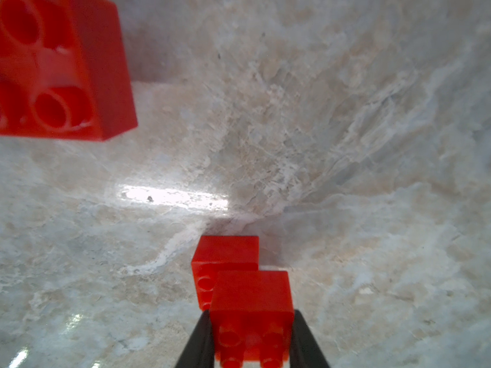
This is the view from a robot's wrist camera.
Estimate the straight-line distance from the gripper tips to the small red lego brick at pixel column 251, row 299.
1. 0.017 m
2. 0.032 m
1
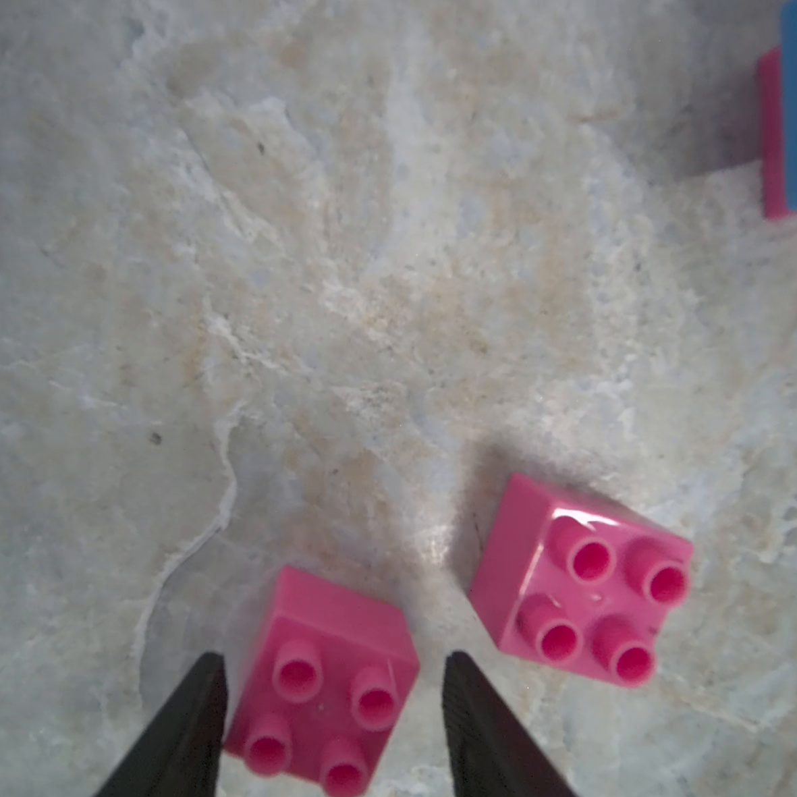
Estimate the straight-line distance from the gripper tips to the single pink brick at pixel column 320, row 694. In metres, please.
0.009 m
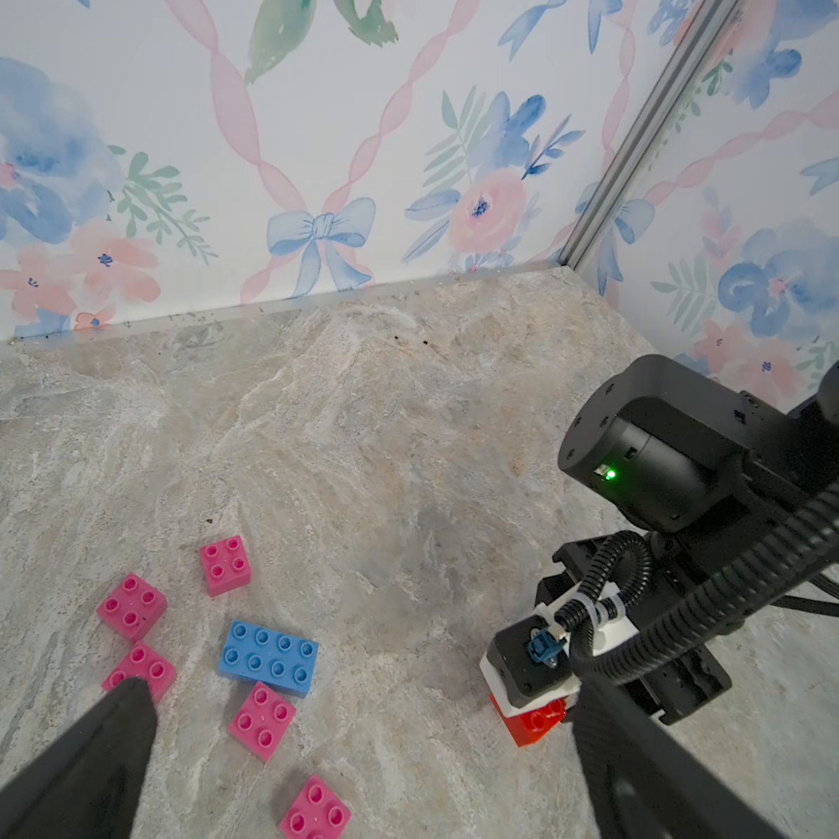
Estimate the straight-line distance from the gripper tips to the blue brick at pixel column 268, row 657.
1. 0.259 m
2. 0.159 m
1
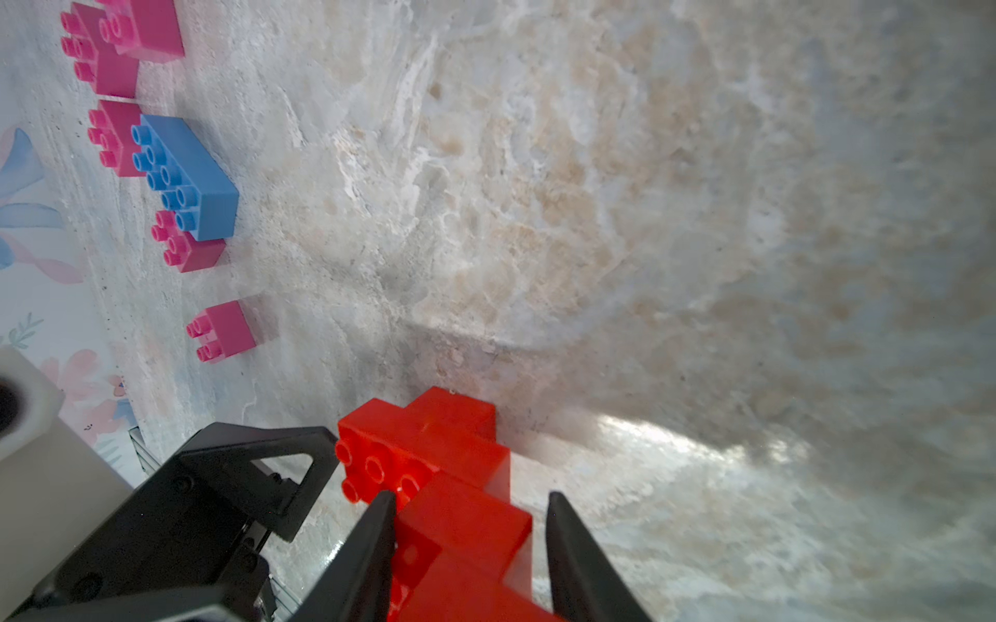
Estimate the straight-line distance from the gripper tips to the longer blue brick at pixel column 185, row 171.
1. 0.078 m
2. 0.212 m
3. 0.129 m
2
